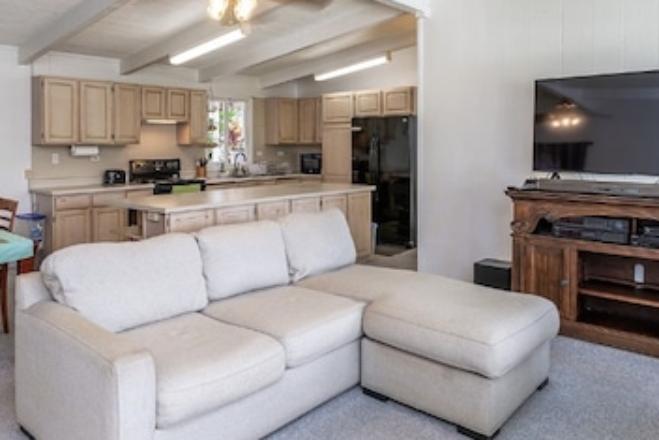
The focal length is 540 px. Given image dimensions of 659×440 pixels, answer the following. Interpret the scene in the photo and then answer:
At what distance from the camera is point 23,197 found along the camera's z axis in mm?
5686

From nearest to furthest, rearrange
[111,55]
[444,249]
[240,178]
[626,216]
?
[626,216] < [444,249] < [111,55] < [240,178]

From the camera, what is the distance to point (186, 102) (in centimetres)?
706

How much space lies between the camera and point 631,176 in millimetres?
4209

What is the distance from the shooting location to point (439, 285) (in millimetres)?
3254

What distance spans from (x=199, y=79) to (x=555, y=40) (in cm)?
471

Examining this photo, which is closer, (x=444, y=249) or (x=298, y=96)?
(x=444, y=249)

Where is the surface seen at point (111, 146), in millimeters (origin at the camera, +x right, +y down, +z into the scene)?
(-2770, -923, 6527)

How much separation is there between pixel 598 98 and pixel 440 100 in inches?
53.6

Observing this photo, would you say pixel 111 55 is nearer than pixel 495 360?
No

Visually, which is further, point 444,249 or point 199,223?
point 444,249

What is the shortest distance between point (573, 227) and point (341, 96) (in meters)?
4.38

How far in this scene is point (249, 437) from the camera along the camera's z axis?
2444 millimetres

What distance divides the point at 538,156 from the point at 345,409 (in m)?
2.48

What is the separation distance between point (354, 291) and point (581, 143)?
2.10m

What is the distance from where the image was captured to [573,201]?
3939 millimetres

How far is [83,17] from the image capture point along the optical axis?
4310mm

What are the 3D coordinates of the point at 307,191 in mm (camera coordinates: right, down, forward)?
(-242, -304, 5567)

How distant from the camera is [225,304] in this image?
297cm

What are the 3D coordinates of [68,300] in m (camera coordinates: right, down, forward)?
(-1.18, 0.36, 2.37)

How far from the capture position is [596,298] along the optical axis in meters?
4.20

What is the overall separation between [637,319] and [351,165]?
4.16 m

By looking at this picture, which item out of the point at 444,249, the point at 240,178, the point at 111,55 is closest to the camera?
the point at 444,249
